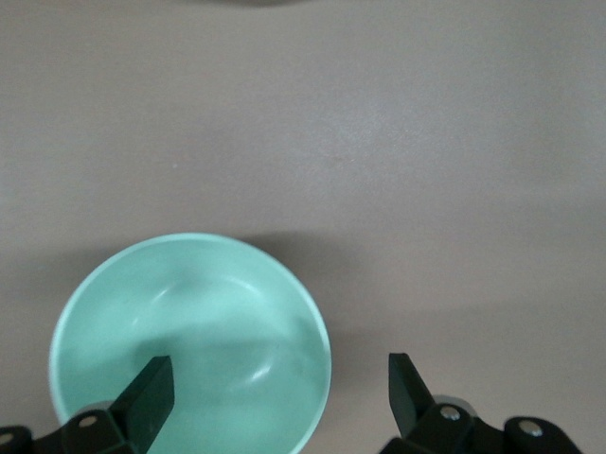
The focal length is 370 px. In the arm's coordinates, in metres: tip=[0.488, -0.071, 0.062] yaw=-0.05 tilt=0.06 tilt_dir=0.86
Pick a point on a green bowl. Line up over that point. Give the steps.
Green bowl: pixel (190, 331)
Spot straight below the gripper: (282, 329)
Error right in the picture ≈ -0.054 m
Error up in the picture ≈ -0.003 m
Picture right, in the arm's axes = (cos(yaw), sin(yaw)) = (cos(-0.05), sin(-0.05)) = (0.999, -0.050)
Picture up, in the arm's axes = (-sin(yaw), cos(yaw)) = (0.050, 0.999)
Move = error right · picture right + error up · picture up = -0.054 · (0.999, -0.050) + (-0.003) · (0.050, 0.999) = (-0.054, 0.000) m
Target = tip + move = (0.488, -0.071) + (-0.054, 0.000) = (0.434, -0.071) m
Length of the move = √((-0.054)² + 0.000²) = 0.054 m
Lined up before the move (within 0.02 m)? 0.054 ≥ 0.02, so no
